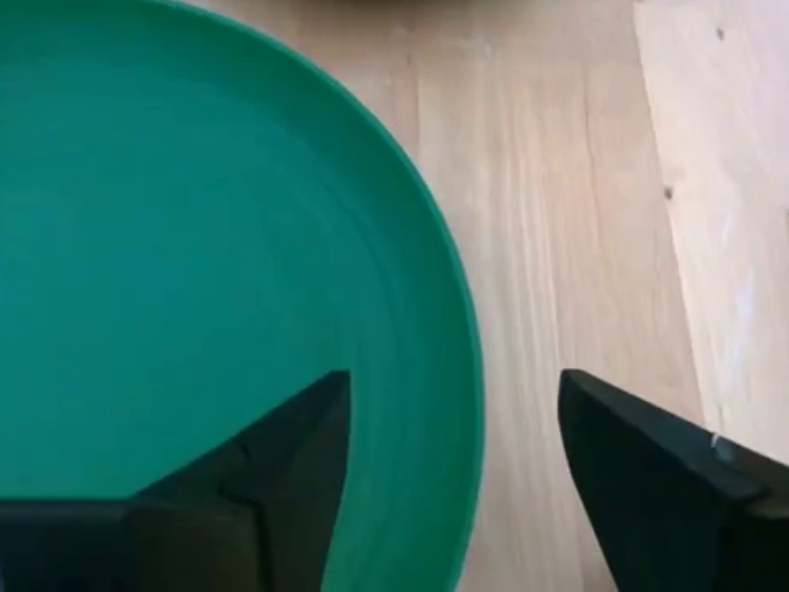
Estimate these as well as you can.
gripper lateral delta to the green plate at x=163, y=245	Left by 9.1 centimetres.
